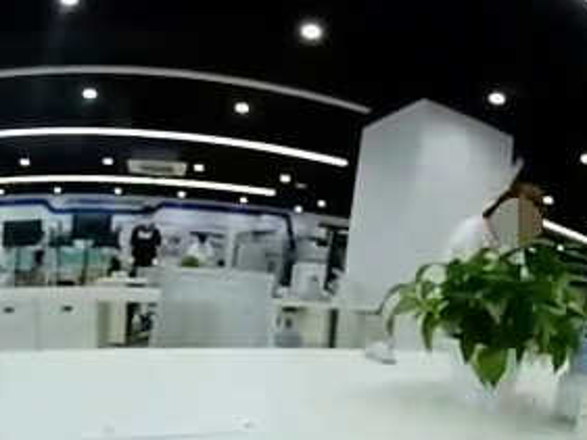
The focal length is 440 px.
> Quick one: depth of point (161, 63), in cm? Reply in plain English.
Point (161, 63) has a depth from the camera of 354.6 centimeters.
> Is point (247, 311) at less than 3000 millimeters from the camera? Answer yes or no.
Yes
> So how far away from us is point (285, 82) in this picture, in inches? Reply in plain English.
The range from the camera to point (285, 82) is 150.9 inches.
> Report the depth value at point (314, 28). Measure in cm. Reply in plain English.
Relative to the camera, point (314, 28) sits at a depth of 299.1 centimeters.
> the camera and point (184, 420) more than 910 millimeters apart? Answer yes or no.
No
